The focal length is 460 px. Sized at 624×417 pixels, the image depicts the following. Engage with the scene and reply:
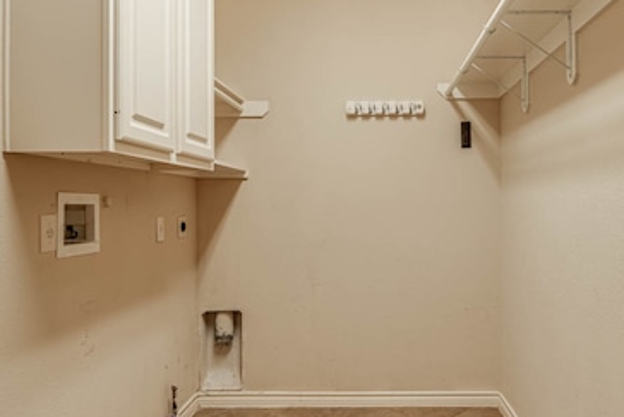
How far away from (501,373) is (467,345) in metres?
0.24

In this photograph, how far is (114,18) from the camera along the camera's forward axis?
51.4 inches

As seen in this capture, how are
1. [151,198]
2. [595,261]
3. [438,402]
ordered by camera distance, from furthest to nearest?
[438,402] > [151,198] > [595,261]

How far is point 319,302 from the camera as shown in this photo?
2.73m

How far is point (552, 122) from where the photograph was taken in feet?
6.00

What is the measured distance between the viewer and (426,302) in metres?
2.66

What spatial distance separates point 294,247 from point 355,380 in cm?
85

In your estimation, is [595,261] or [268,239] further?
[268,239]

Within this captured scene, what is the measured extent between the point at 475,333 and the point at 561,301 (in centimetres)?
97

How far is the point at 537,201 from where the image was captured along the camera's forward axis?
79.2 inches

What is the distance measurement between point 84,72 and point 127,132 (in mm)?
191

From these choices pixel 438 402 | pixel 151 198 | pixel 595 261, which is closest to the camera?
pixel 595 261

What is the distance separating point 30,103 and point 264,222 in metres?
1.54

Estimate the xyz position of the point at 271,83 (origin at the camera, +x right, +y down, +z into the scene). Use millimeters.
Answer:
(-223, -738, 2733)

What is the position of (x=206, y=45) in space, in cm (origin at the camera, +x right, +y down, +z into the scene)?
(-43, -68, 195)

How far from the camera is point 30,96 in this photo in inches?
53.4

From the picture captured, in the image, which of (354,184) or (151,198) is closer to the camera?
(151,198)

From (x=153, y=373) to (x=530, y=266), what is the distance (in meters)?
1.85

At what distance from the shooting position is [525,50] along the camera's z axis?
201 centimetres

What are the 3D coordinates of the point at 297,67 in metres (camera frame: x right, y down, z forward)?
(-0.07, -0.83, 2.72)

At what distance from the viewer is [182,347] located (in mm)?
2585

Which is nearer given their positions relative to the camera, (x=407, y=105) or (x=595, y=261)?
(x=595, y=261)

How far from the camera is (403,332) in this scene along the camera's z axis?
8.76 ft
